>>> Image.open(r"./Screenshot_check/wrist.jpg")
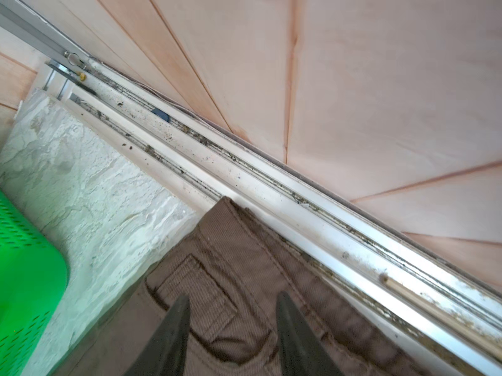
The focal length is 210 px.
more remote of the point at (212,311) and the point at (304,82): the point at (212,311)
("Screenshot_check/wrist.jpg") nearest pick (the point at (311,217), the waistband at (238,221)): the waistband at (238,221)
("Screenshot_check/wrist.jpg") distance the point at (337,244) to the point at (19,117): 39.5 centimetres
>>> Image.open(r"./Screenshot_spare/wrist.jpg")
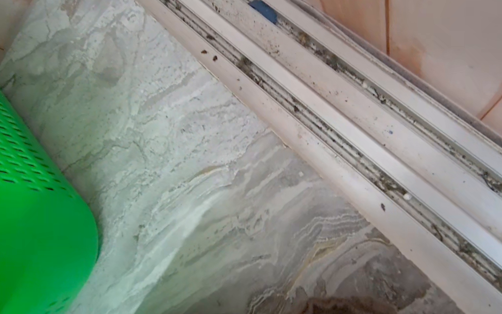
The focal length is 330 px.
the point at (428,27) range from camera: 15.0 centimetres
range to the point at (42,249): 18.0 centimetres
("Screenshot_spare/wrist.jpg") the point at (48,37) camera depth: 27.4 centimetres
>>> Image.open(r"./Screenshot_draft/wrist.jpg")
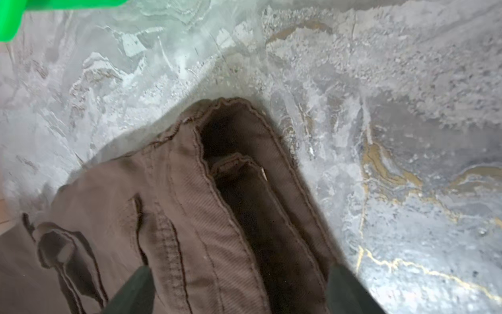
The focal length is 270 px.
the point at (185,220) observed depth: 16.8 centimetres
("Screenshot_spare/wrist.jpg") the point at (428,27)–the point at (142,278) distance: 20.8 centimetres
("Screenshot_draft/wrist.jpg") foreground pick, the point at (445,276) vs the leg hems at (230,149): the point at (445,276)
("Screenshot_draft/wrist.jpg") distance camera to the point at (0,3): 13.1 centimetres
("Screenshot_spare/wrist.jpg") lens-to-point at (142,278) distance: 21.3 centimetres
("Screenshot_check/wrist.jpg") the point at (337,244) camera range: 21.3 centimetres
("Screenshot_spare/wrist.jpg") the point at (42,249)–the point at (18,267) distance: 1.5 centimetres
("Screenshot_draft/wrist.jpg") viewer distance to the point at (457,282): 13.2 centimetres
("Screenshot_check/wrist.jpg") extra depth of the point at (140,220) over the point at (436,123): 12.8 centimetres
